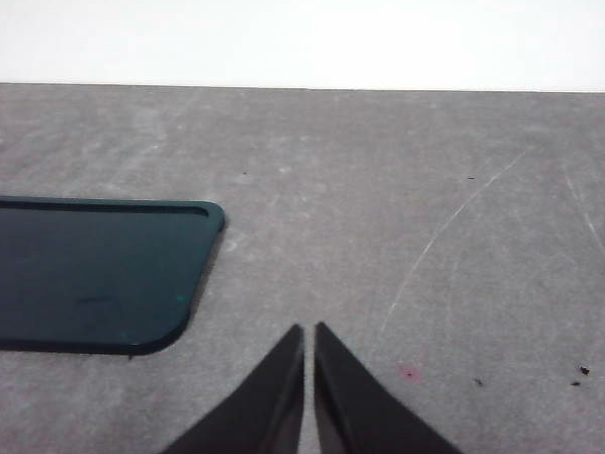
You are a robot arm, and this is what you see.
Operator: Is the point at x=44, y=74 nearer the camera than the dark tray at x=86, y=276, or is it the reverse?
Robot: The closer one is the dark tray at x=86, y=276.
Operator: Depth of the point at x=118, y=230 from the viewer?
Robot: The camera is 36.6 cm from the point at x=118, y=230.
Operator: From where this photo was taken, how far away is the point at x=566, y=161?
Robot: 47.9 cm.
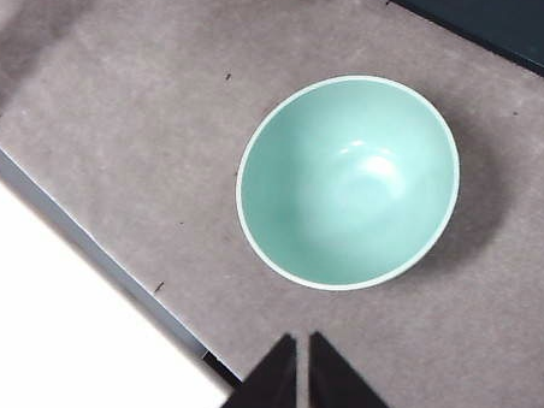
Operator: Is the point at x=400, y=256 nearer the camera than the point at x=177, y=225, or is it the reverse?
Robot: The closer one is the point at x=400, y=256.
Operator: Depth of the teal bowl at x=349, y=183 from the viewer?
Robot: The camera is 33.9 cm from the teal bowl at x=349, y=183.
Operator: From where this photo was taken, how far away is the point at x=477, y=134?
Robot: 32.3 cm.
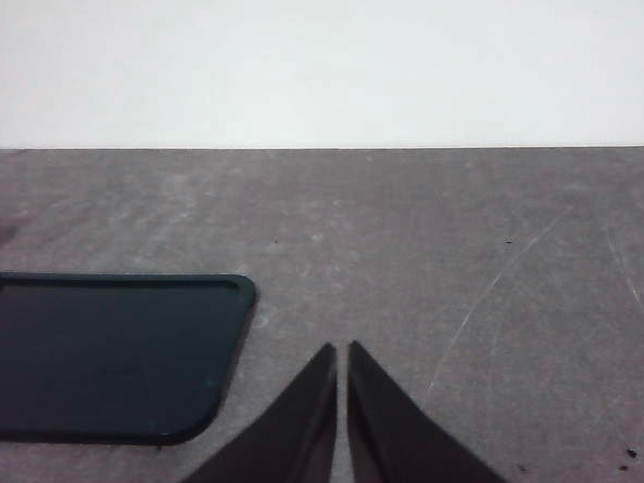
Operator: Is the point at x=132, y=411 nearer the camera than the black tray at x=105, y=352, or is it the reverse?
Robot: The closer one is the point at x=132, y=411.
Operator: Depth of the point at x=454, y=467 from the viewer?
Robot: The camera is 7.0 cm from the point at x=454, y=467.
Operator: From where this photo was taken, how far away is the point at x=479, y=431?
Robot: 27.2 cm.
